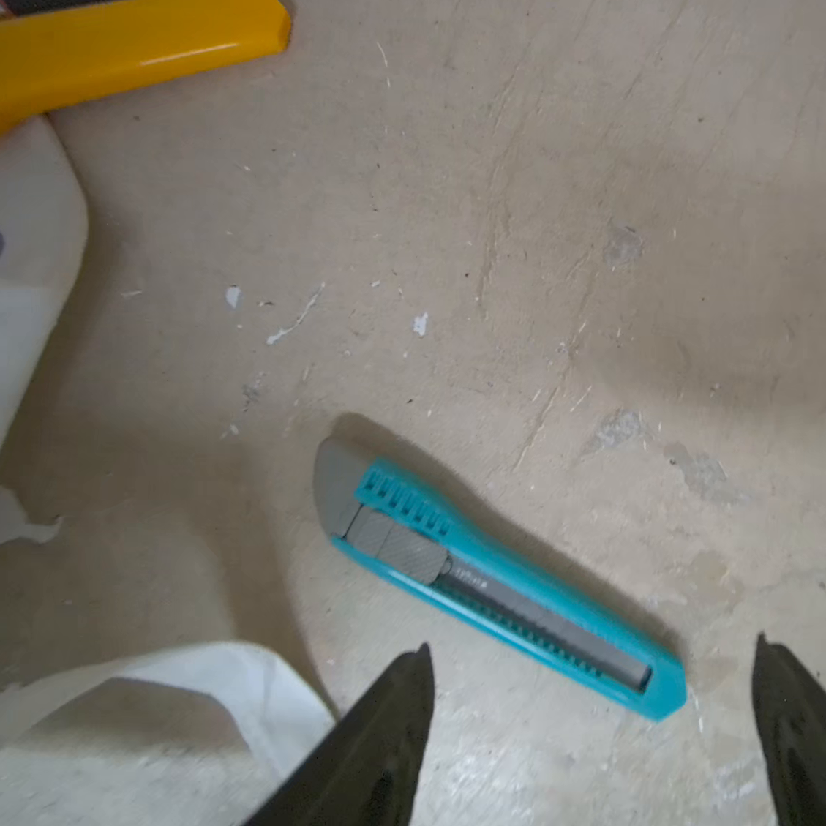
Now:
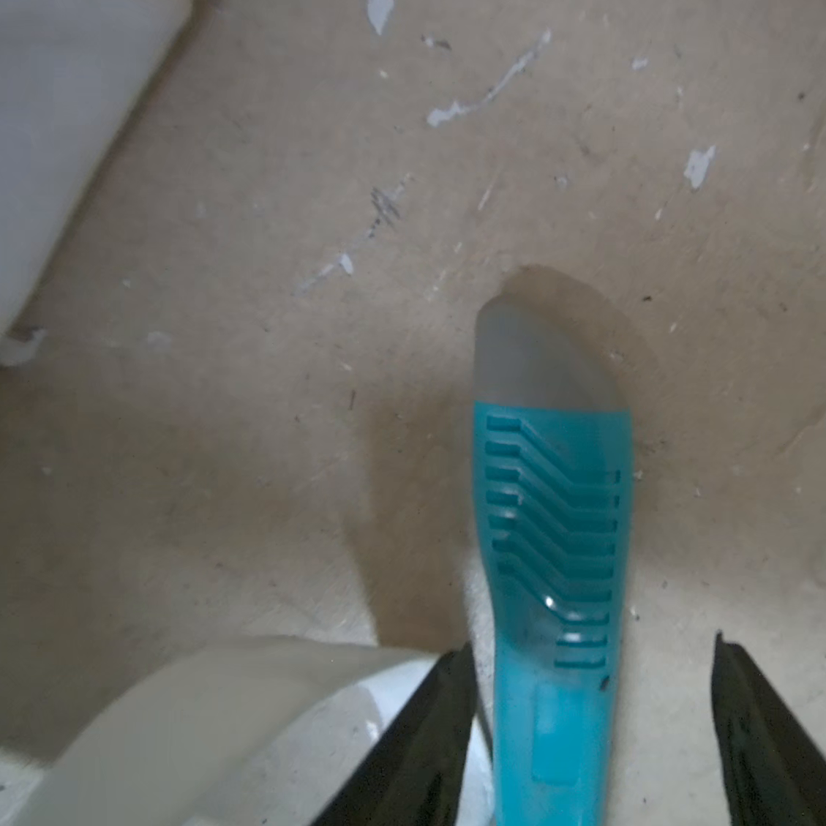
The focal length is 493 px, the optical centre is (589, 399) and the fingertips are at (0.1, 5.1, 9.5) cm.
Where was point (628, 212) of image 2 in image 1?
[387, 358]
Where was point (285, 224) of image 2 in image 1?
[197, 417]
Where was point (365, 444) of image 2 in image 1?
[260, 532]
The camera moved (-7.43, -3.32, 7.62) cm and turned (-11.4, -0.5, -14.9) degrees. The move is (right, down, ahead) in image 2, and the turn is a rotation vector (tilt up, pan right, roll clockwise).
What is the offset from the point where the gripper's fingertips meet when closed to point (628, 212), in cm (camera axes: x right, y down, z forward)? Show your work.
Match in image 1: (387, 358)
Lens distortion: small
With the camera's turn undone = (387, 358) rotated by (11.4, 0.5, 14.9) degrees = (414, 204)
Parallax in x = 414 − 628 = -214 px
Pixels from centre = 414 − 589 = -175 px
Depth = (focal length × move right − pixels from centre × move ahead) ÷ parallax = (493 × (-7.43) − (-175) × 7.62) ÷ (-214) = (-3662.99 − (-1333.5)) ÷ (-214) = -2329.49 ÷ (-214) = 10.9 cm
Right of the camera ≈ 0.9 cm
Down from the camera ≈ -3.8 cm
Offset = (right, down, depth) − fingertips = (0.9, -3.8, 10.9) − (0.1, 5.1, 9.5) = (0.8, -8.9, 1.4) cm
Between the fingers? no
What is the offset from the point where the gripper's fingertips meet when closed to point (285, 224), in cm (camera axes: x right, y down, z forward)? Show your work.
Match in image 1: (197, 417)
Lens distortion: small
With the camera's turn undone = (197, 417) rotated by (11.4, 0.5, 14.9) degrees = (213, 215)
Parallax in x = 213 − 285 = -72 px
Pixels from centre = 213 − 589 = -376 px
Depth = (focal length × move right − pixels from centre × move ahead) ÷ parallax = (493 × (-7.43) − (-376) × 7.62) ÷ (-72) = (-3662.99 − (-2865.12)) ÷ (-72) = -797.87 ÷ (-72) = 11.1 cm
Right of the camera ≈ -6.9 cm
Down from the camera ≈ -3.6 cm
Offset = (right, down, depth) − fingertips = (-6.9, -3.6, 11.1) − (0.1, 5.1, 9.5) = (-7.0, -8.7, 1.6) cm
Between the fingers? no
